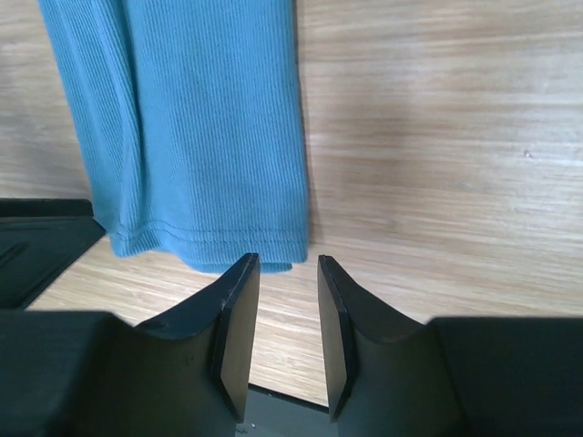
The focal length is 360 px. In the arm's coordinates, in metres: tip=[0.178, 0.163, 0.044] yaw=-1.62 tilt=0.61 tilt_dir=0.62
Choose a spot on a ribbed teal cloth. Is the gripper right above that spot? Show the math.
Ribbed teal cloth: pixel (183, 90)
Going straight down, the gripper lands at: (310, 234)
Offset right in the image ≈ -0.059 m
Offset up in the image ≈ 0.064 m
Image right, in the arm's axes = (cos(yaw), sin(yaw)) = (cos(-1.62), sin(-1.62)) = (-0.049, -0.999)
Image up, in the arm's axes = (-sin(yaw), cos(yaw)) = (0.999, -0.049)
Move = offset right × image right + offset up × image up = -0.059 × (-0.049, -0.999) + 0.064 × (0.999, -0.049) = (0.067, 0.056) m
Target = tip + move = (0.178, 0.163) + (0.067, 0.056) = (0.245, 0.219) m
Distance to move = √(0.067² + 0.056²) = 0.087 m
Lined up (within 0.02 m)? 0.087 ≥ 0.02, so no
